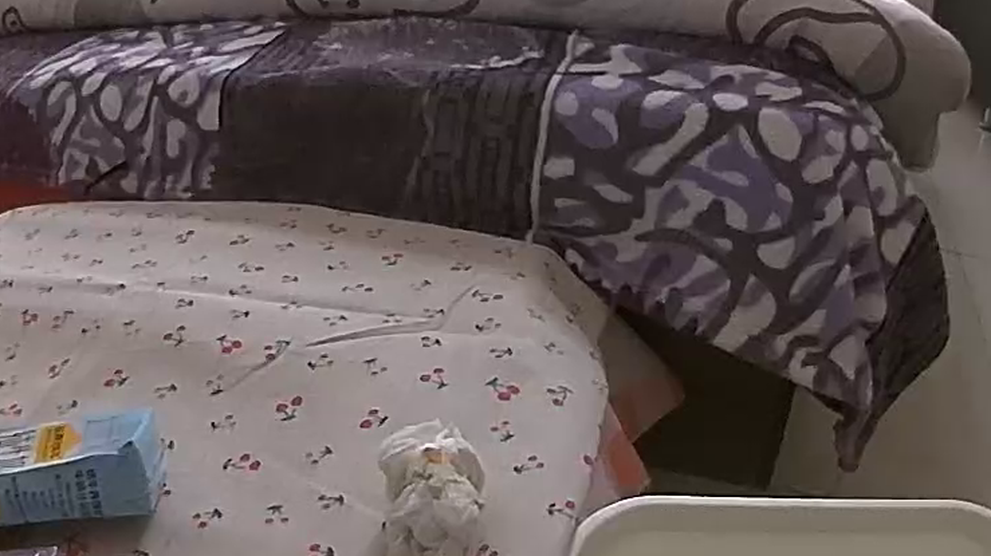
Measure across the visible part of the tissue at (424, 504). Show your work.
Actual size ≈ 3.8 cm
Endpoints: (386, 507), (484, 501)
Size in pixels = √((484 - 386)² + (507 - 501)²) = 98 px
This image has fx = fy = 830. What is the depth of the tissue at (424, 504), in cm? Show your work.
Depth = focal length × actual size / size in pixels = 830 × 3.8 / 98 = 32.2 cm
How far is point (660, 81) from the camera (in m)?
0.552
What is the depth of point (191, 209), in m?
0.612
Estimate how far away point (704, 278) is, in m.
0.523
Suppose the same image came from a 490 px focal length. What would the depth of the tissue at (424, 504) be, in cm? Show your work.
Depth = focal length × actual size / size in pixels = 490 × 3.8 / 98 = 19.0 cm
